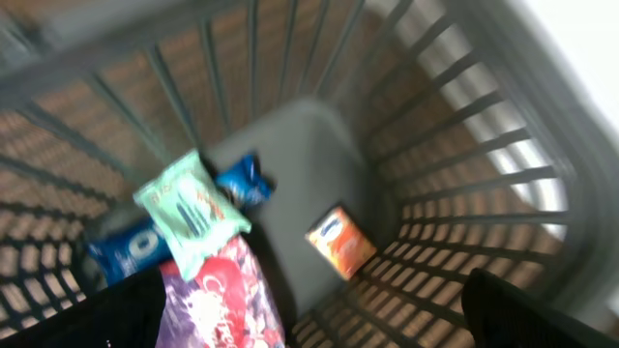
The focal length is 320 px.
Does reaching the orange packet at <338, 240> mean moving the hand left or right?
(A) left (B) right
B
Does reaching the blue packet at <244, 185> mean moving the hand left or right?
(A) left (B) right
A
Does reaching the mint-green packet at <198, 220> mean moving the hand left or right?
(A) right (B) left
B
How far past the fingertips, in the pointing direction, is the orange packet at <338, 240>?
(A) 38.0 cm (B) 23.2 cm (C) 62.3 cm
B
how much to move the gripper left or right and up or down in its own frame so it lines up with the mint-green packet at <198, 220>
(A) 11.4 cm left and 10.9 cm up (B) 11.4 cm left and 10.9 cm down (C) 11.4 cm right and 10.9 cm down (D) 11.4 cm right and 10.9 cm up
B
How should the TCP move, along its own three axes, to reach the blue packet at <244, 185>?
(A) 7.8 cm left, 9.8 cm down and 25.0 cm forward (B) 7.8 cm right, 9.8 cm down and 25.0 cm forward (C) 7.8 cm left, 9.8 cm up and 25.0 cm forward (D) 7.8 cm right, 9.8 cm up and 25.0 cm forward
A
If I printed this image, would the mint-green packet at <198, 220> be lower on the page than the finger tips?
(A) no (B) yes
A
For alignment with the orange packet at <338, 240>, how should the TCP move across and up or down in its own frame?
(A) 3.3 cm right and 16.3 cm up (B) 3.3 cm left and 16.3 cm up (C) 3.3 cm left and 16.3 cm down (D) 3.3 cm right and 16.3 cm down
D
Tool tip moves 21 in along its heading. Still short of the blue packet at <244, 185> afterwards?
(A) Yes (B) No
B
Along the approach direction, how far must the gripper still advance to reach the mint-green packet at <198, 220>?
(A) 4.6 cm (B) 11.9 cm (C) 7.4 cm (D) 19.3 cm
D
